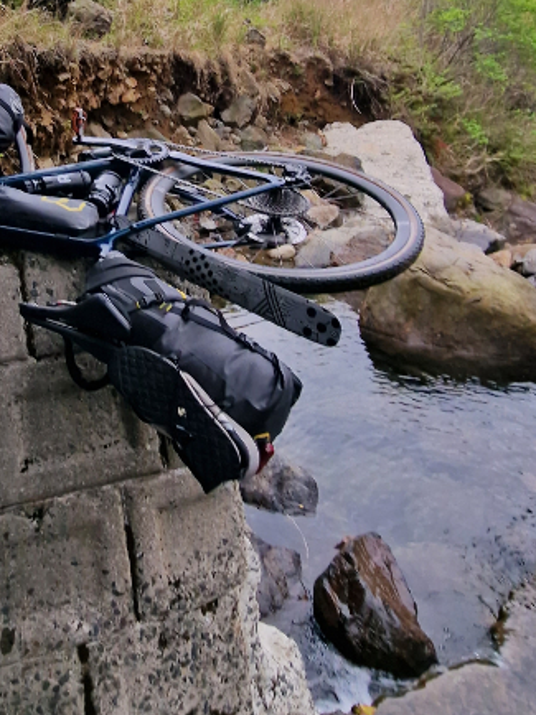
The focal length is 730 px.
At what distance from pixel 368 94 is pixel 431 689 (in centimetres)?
642

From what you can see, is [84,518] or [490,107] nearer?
[84,518]

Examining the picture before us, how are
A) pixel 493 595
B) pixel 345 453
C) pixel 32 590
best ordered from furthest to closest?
1. pixel 345 453
2. pixel 493 595
3. pixel 32 590

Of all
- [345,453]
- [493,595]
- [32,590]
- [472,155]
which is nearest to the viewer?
[32,590]

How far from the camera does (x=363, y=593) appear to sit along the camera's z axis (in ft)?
9.89

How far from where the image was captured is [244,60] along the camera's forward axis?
22.4ft

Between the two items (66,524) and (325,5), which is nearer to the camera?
(66,524)

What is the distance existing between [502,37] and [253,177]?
7.55m

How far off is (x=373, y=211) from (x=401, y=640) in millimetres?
1577

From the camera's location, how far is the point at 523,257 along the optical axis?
22.6ft

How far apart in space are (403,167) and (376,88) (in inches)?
49.6

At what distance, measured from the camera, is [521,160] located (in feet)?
29.1

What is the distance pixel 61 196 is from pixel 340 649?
192 cm

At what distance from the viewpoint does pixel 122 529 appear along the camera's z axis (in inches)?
77.8

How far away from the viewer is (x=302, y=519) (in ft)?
11.8

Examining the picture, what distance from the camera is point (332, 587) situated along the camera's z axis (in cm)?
306

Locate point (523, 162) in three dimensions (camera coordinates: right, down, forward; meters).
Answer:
(2.92, -2.35, 8.91)

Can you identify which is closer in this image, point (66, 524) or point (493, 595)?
point (66, 524)

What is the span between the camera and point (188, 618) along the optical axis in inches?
81.8

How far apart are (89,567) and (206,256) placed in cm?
89

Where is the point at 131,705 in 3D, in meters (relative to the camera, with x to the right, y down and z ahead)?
(-0.36, 0.84, 1.98)

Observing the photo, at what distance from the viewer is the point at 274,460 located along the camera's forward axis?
383cm

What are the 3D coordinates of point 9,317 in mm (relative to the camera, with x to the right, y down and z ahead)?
(-679, -105, 1839)
